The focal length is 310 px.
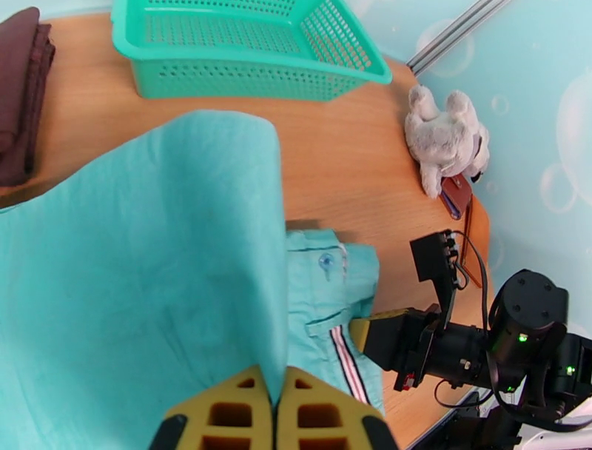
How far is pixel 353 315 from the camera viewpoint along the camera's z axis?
323mm

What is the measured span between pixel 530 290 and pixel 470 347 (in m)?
0.08

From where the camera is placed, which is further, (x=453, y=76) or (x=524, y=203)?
(x=453, y=76)

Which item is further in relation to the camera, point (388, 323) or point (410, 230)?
point (410, 230)

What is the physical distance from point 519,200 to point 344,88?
475 mm

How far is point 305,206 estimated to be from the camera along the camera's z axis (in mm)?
362

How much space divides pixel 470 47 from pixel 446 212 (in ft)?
1.42

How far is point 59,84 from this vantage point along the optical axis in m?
0.27

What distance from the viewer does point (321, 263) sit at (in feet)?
1.02

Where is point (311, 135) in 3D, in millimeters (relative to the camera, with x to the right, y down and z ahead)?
(45, -122, 403)

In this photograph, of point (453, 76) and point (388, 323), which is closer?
point (388, 323)

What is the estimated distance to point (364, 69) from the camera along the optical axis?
1.281 feet

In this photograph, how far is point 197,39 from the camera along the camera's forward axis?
371mm

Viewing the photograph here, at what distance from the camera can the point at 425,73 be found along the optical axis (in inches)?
26.10

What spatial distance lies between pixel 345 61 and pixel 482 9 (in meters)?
0.45

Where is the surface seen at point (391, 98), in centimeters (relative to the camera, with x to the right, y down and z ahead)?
(22.2, -24.9, 53.6)

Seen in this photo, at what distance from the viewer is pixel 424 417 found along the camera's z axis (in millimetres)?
348
